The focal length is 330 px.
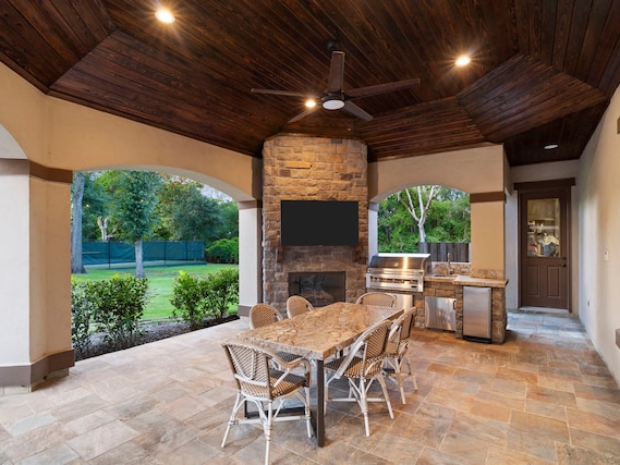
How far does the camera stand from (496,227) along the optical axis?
5212 millimetres

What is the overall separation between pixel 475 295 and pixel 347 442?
3.41m

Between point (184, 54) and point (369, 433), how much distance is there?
406 centimetres

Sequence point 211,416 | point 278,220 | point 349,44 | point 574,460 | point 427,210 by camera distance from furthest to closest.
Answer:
point 427,210
point 278,220
point 349,44
point 211,416
point 574,460

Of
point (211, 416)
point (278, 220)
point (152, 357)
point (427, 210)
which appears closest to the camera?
point (211, 416)

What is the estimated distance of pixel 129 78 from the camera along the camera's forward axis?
3685mm

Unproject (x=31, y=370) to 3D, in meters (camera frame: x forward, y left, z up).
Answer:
(3.26, 2.77, -1.38)

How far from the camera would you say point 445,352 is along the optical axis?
14.8 feet

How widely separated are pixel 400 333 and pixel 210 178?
3.80m

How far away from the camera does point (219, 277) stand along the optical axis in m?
6.55

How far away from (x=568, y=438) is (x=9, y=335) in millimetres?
5017

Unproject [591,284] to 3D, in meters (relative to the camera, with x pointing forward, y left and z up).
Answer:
(5.14, -4.34, -0.81)

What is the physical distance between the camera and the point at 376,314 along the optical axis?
3.59m

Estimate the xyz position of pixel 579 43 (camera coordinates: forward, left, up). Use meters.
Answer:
(2.91, -2.36, 1.66)

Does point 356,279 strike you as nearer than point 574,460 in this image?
No

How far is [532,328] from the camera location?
571cm

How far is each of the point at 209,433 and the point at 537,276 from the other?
7.26 metres

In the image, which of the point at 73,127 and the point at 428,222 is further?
the point at 428,222

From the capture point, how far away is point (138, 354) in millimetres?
4395

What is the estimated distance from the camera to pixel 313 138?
5.74 m

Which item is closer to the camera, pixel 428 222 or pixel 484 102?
pixel 484 102

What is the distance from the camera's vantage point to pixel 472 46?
135 inches

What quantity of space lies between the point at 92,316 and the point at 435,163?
5.90 m
